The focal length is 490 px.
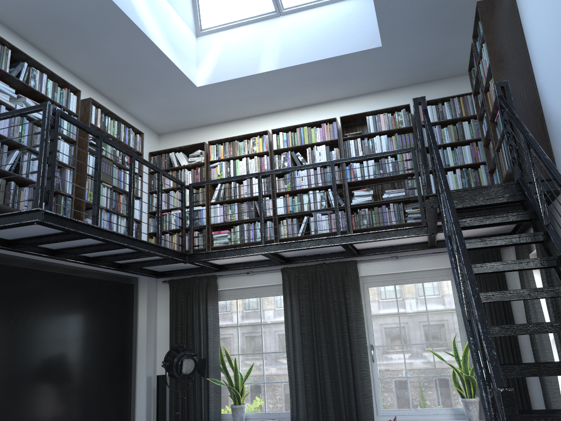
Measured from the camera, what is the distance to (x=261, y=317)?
240 inches

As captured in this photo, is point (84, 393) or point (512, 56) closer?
point (512, 56)

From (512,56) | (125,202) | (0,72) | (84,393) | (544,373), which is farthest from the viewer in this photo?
(125,202)

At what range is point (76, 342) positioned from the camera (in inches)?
199

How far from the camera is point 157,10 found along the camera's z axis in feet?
17.0

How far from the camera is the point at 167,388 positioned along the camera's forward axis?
609 centimetres

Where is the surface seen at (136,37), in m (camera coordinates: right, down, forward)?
(-1.45, -1.54, 4.88)

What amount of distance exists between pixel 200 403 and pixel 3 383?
7.70 feet

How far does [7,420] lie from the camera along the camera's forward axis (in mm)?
4136

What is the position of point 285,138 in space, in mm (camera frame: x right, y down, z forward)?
(60, -673, 6217)

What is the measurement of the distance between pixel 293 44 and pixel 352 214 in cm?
212

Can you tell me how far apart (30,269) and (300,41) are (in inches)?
147

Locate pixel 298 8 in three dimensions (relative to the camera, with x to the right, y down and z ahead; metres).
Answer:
(0.22, -2.15, 5.71)

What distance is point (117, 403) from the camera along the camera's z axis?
5543mm

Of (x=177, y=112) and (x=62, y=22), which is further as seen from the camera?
(x=177, y=112)

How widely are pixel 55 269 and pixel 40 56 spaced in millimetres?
2190

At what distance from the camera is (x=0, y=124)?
4011mm

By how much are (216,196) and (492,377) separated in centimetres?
498

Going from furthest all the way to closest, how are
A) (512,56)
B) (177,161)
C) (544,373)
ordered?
1. (177,161)
2. (512,56)
3. (544,373)

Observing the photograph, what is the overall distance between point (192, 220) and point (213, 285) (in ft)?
3.52

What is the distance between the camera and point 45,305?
4717 millimetres

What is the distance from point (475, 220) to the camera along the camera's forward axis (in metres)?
3.25

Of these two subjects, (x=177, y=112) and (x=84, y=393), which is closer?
(x=84, y=393)
